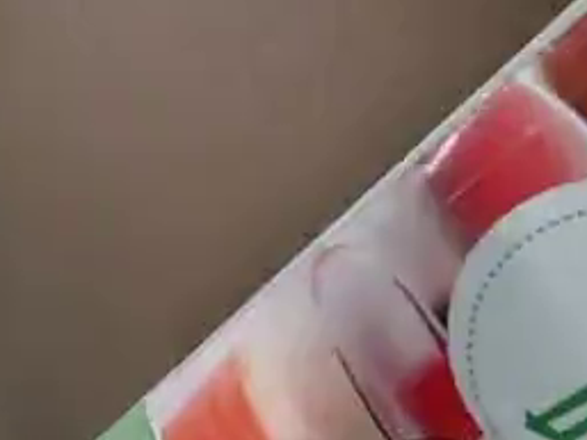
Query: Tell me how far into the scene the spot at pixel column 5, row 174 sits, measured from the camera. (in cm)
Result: 28.4
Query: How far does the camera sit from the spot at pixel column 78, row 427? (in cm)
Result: 27.1
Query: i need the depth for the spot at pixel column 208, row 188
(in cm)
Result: 23.3
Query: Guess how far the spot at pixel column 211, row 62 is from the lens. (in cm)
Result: 23.0
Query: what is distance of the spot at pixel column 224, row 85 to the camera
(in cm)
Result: 22.7
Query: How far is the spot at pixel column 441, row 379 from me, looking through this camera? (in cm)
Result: 14.3
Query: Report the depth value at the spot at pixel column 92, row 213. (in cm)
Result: 26.1
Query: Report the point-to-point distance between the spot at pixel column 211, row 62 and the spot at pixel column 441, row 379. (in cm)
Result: 11.8
